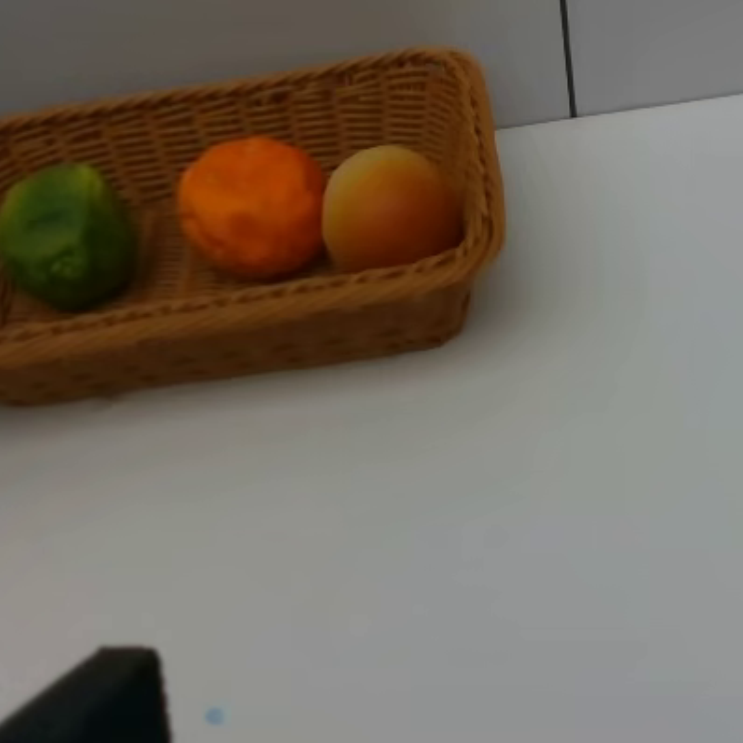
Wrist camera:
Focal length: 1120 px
Q: Moving forward 30 inches along where it's aimed, does the hand stay short of the basket located at <187, 323>? Yes or no?
A: no
Q: need to line the fingers up with the basket located at <187, 323>, which way, left or right?
A: left
